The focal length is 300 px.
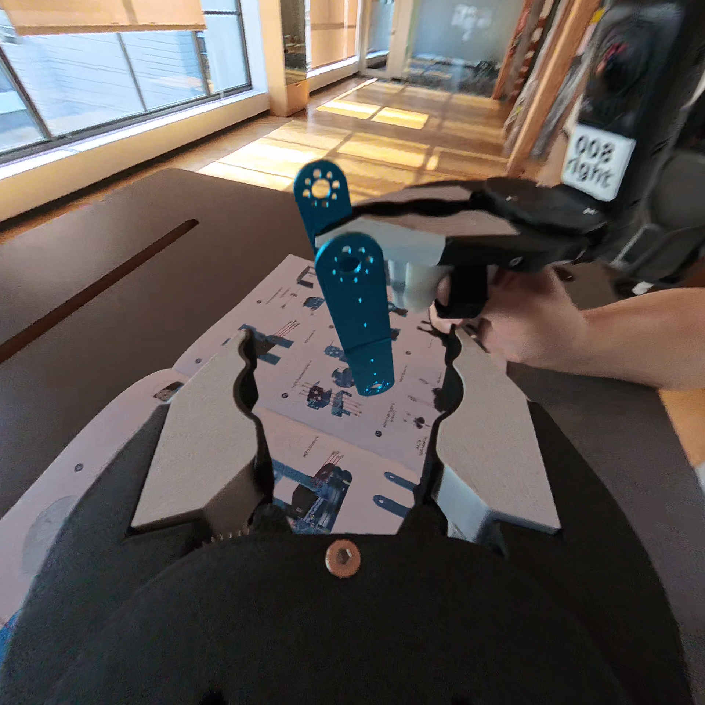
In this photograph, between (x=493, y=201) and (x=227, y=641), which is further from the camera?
(x=493, y=201)

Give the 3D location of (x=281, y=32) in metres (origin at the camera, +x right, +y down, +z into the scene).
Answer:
(-1.063, -4.784, 4.427)

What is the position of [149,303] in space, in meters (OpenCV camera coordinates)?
(-0.218, -0.053, 0.317)

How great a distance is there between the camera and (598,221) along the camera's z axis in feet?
0.51

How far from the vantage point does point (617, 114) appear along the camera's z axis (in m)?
0.14

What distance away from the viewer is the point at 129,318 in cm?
30.0

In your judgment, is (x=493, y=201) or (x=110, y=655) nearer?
(x=110, y=655)

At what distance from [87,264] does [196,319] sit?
174mm

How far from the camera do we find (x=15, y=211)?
2388mm

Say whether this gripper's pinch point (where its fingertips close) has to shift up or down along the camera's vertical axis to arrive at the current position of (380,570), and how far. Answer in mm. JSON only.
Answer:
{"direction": "down", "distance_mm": 50}

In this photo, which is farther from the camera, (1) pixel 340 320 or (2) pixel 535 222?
(2) pixel 535 222

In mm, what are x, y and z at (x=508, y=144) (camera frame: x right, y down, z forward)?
(2472, -3305, 4692)

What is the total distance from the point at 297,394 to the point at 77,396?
0.18m

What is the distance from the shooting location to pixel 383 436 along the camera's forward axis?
0.24 m

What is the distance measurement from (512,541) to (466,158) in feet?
18.02

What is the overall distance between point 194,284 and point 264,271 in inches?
3.18

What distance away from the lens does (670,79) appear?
12.2 cm

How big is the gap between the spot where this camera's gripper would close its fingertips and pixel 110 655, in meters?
0.13

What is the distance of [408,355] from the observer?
11.70 inches

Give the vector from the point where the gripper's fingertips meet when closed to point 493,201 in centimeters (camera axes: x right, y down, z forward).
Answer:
(8.4, -7.5, 2.3)

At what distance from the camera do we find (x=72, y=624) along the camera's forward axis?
0.152 ft

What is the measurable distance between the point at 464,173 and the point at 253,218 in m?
4.49

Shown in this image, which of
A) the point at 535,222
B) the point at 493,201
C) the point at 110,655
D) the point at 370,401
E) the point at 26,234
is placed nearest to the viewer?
the point at 110,655

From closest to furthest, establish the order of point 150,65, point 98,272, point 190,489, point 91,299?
point 190,489, point 91,299, point 98,272, point 150,65

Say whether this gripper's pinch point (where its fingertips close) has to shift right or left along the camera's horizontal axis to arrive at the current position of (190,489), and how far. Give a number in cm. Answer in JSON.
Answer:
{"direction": "left", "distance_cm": 3.5}

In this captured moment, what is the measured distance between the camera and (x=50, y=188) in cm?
256.1

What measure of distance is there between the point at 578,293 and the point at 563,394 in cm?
18.3
